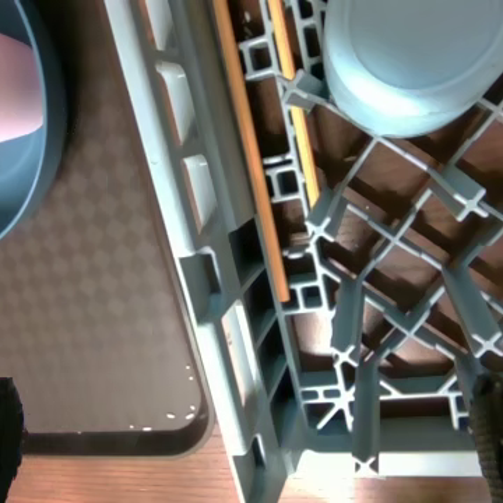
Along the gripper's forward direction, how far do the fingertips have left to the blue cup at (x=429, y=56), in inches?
Approx. 2.8 inches.
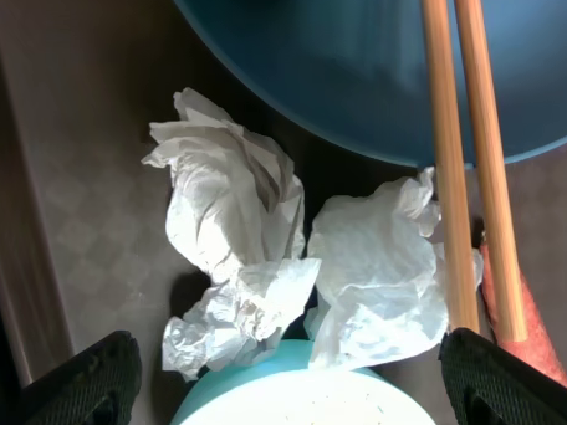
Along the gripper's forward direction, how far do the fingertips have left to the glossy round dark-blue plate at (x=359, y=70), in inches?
Approx. 4.0 inches.
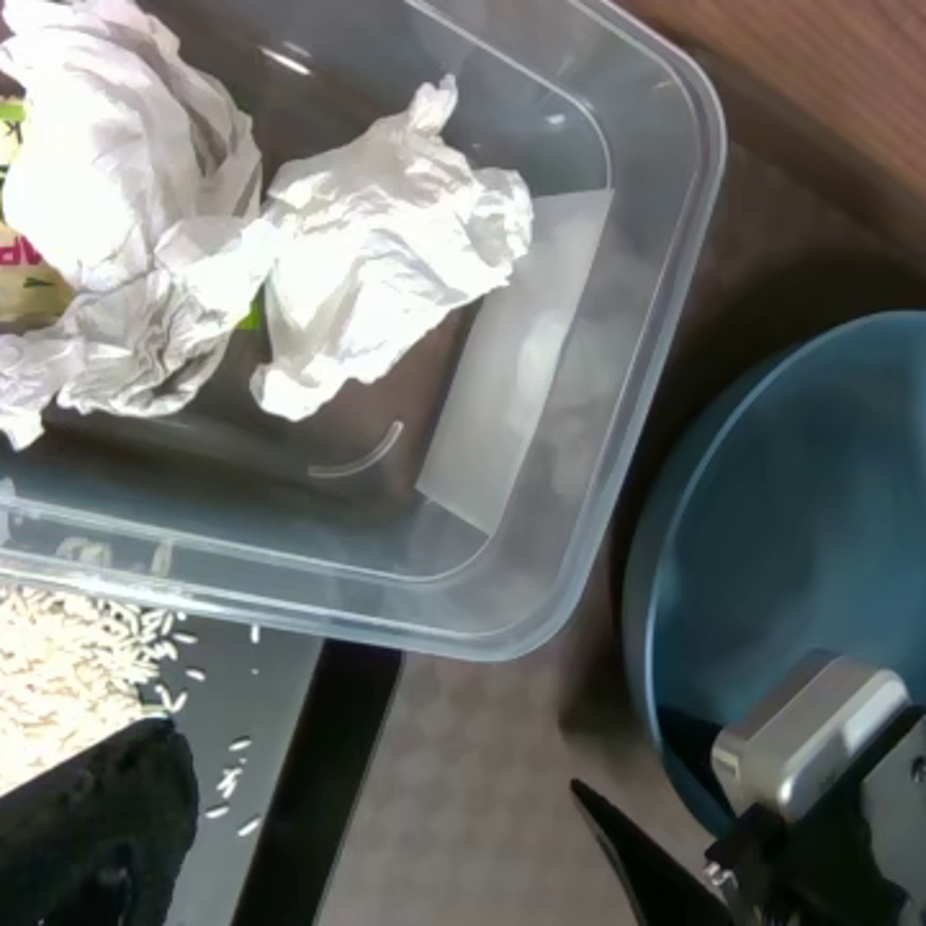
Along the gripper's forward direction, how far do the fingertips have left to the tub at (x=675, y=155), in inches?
Approx. 4.7 inches.
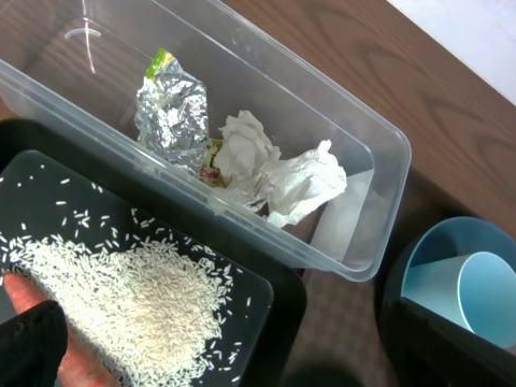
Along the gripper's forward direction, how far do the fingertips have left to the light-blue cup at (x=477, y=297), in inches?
Approx. 6.7 inches.
